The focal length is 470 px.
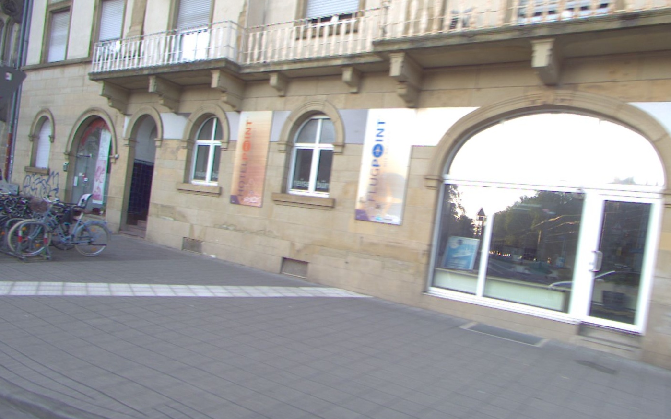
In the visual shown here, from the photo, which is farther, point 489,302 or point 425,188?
point 425,188

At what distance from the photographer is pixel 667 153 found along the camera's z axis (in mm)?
6608

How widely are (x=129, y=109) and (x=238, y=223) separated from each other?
6021 millimetres

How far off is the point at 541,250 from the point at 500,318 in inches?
227

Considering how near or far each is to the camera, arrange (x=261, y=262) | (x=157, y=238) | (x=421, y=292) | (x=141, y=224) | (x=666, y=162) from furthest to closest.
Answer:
(x=141, y=224) → (x=157, y=238) → (x=261, y=262) → (x=421, y=292) → (x=666, y=162)

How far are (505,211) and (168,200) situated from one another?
376 inches

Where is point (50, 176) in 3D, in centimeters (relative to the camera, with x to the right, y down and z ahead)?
(-1011, -110, 1797)

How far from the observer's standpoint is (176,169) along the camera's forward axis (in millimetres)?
13618

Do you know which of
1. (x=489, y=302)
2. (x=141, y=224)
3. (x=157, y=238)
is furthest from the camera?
(x=141, y=224)

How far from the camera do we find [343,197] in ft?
33.1

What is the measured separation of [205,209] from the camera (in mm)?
12698

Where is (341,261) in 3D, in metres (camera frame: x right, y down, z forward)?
(0.13, 1.05, 9.93)

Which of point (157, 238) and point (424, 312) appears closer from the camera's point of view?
point (424, 312)

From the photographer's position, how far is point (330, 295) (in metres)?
9.05

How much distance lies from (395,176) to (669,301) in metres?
5.04

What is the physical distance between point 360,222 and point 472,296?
2.70m

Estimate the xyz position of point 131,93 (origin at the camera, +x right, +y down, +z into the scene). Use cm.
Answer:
(-614, -336, 1529)

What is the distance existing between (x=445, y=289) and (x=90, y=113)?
13.5m

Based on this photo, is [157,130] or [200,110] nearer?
[200,110]

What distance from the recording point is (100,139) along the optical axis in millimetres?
18103

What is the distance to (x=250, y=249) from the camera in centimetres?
1156

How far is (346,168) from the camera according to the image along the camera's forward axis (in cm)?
1008

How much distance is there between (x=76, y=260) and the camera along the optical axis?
9.91 m
